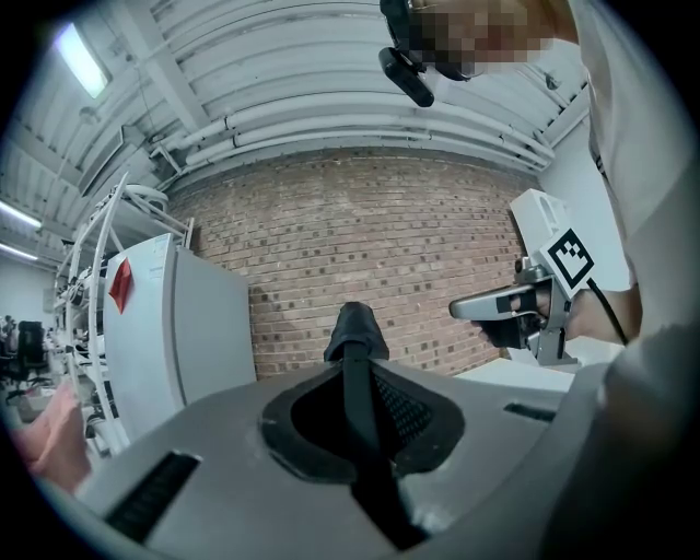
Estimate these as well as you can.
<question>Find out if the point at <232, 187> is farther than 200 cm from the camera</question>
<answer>No.</answer>
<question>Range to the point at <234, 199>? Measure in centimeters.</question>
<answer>103.9 cm.</answer>
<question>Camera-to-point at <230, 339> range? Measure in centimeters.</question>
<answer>61.9 cm.</answer>
